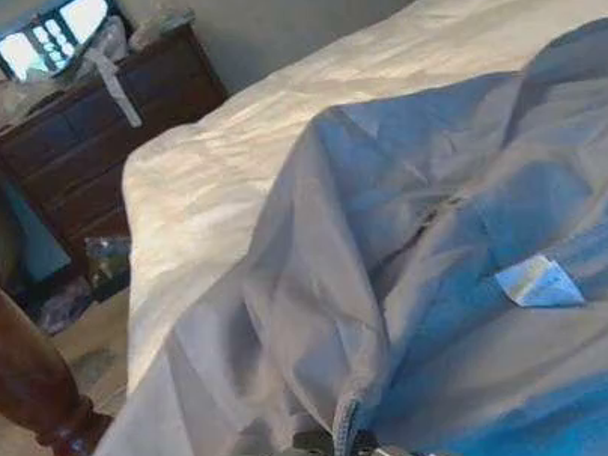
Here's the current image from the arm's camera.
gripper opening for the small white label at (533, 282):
34 mm.
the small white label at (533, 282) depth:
282 mm.
